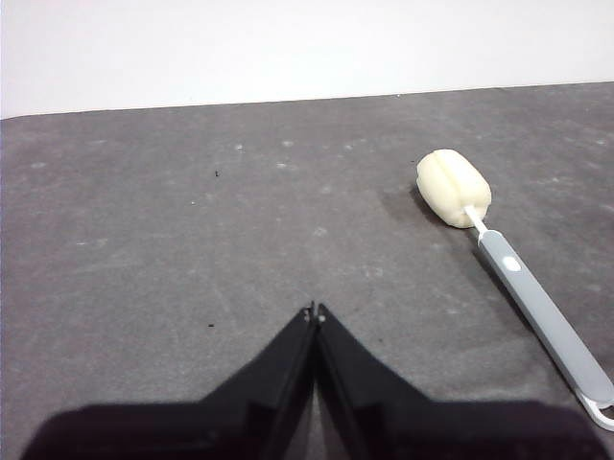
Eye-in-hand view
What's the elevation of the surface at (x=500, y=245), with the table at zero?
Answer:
Its height is 2.1 centimeters.
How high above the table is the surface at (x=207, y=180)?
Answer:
Its height is 0.0 centimeters.
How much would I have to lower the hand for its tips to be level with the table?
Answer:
I'd estimate 11.9 centimeters.
